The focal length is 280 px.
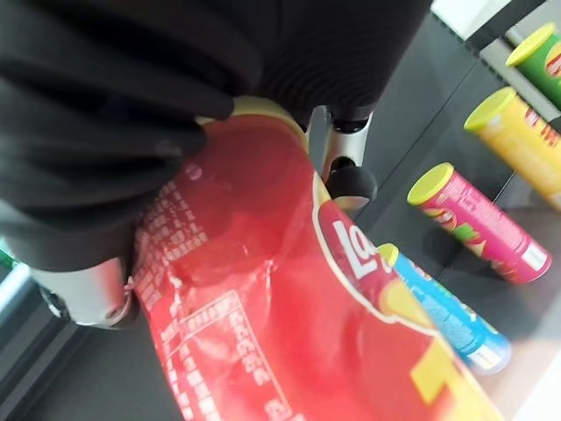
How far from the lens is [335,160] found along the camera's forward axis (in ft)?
0.42

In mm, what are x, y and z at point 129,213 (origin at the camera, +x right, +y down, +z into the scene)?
(-32, -3, 66)

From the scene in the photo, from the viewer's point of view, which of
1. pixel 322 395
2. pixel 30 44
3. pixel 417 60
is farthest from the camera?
pixel 417 60

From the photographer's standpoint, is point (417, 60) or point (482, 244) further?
point (417, 60)

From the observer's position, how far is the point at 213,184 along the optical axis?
80 mm

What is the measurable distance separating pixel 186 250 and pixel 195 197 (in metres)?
0.01

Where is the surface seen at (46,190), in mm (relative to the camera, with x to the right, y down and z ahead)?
(-40, -6, 51)

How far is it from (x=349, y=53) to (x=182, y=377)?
0.09m

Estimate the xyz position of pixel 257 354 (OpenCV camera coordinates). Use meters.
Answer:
(-0.002, 0.030, 0.064)

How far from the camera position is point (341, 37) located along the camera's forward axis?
61mm

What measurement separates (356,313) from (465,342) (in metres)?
0.33

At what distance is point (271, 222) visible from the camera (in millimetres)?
74

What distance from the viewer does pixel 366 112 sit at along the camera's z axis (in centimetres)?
9.9

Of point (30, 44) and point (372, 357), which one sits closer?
point (30, 44)

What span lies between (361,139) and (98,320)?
120mm

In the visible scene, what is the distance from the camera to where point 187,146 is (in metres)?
0.06

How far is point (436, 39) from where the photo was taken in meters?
0.52

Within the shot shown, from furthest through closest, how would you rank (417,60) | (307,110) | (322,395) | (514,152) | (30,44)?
(417,60) → (514,152) → (307,110) → (322,395) → (30,44)

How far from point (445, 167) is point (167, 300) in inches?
13.84

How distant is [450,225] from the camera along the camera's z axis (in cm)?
33.5

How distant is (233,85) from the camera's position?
6.1cm

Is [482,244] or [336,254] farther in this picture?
[482,244]
